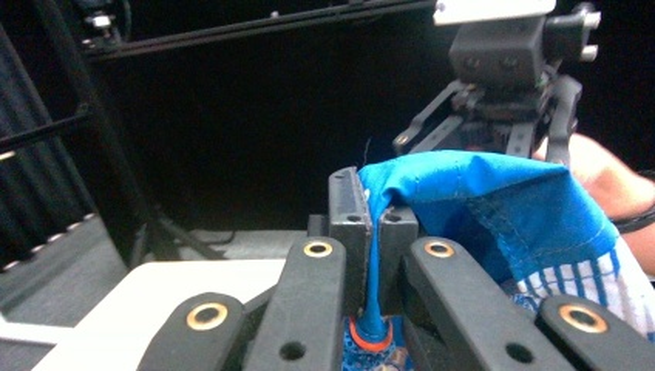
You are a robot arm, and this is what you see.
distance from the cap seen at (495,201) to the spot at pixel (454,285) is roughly 4 centimeters
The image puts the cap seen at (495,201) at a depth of 10 centimeters.
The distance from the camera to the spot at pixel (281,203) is 144 centimeters.
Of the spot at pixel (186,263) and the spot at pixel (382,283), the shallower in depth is the spot at pixel (382,283).
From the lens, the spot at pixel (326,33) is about 109 centimeters away.
